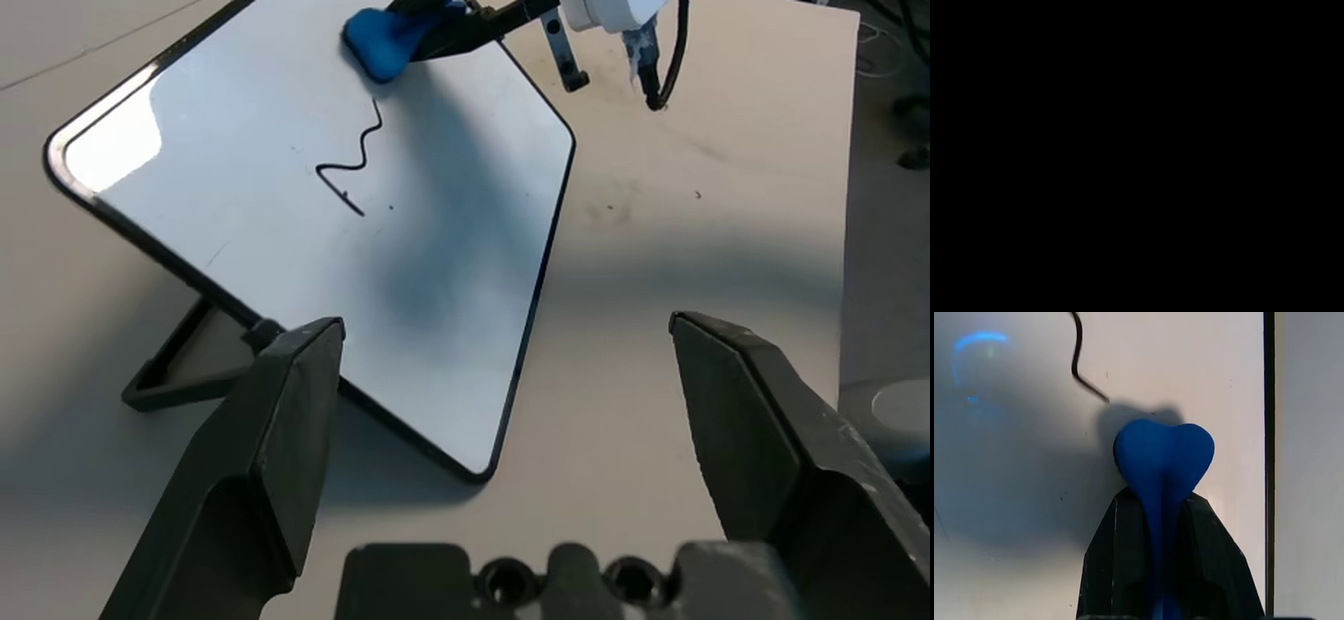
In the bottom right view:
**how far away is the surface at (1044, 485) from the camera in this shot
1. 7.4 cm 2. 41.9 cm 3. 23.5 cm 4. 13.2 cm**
4

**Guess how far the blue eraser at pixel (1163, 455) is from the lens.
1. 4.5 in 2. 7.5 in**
1

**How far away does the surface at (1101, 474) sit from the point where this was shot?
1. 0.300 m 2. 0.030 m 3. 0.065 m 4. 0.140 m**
4

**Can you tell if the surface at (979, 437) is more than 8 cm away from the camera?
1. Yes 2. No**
1

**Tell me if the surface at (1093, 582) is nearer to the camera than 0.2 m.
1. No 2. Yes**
2

